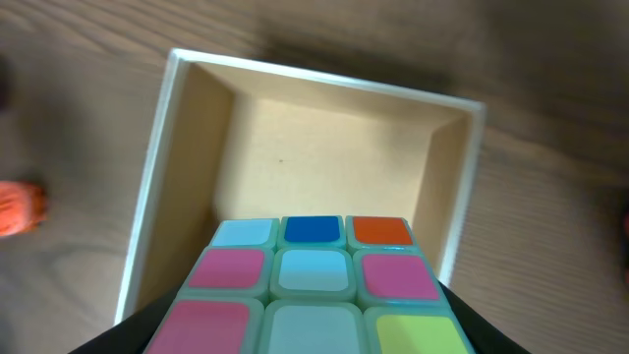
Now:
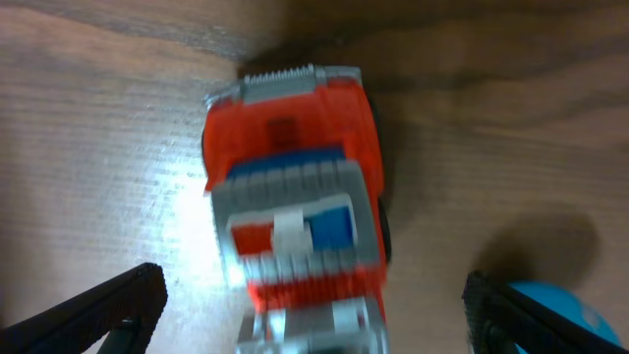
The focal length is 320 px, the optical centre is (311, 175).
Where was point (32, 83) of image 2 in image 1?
[521, 175]
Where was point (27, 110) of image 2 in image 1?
[511, 187]
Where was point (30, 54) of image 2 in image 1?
[526, 162]
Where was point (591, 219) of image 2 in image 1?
out of view
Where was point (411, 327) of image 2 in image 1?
out of view
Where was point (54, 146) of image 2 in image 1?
[517, 206]
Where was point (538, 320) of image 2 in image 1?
on the gripper
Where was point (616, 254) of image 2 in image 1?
out of view
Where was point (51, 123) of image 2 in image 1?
[521, 195]
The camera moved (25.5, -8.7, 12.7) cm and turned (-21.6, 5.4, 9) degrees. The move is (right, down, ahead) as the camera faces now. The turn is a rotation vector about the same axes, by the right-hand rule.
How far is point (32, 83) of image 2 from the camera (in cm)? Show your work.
Same point in image 1: (521, 175)
Lens distortion: small
Corrected for the turn = (521, 175) rotated by (21.6, -5.4, -9) degrees = (485, 19)
Shift in x = 485 − 32 = 453 px
Pixels from centre = 485 − 311 = 174 px
Depth = (focal length × move right − pixels from centre × move ahead) ÷ shift = (320 × 25.5 − 174 × 12.7) ÷ 453 = (8160 − 2209.8) ÷ 453 = 5950.2 ÷ 453 = 13.1 cm
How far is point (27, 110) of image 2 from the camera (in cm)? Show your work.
Same point in image 1: (511, 187)
Lens distortion: small
Corrected for the turn = (511, 187) rotated by (21.6, -5.4, -9) degrees = (474, 34)
Shift in x = 474 − 27 = 447 px
Pixels from centre = 474 − 311 = 163 px
Depth = (focal length × move right − pixels from centre × move ahead) ÷ shift = (320 × 25.5 − 163 × 12.7) ÷ 447 = (8160 − 2070.1) ÷ 447 = 6089.9 ÷ 447 = 13.6 cm
